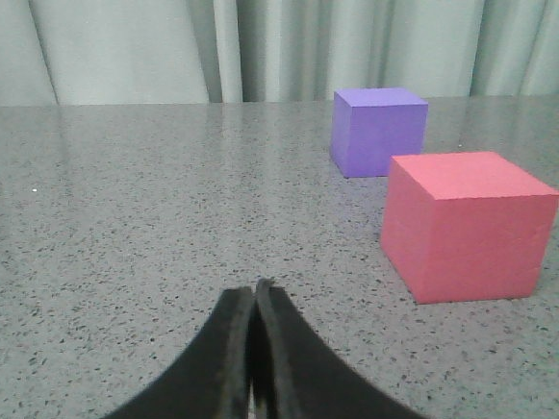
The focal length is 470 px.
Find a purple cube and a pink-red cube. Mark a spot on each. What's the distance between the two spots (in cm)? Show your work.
Purple cube: pixel (378, 129), depth ≈ 37.2 cm
Pink-red cube: pixel (466, 224), depth ≈ 22.2 cm
Difference in the image plane ≈ 7.0 cm
Depth difference = 37.2 - 22.2 = 15.0 cm
Distance = √(difference in the image plane² + depth difference²) = √(7.0² + 15.0²) = 16.6 cm
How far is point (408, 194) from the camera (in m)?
0.247
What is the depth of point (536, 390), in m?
0.190
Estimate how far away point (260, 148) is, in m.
0.460
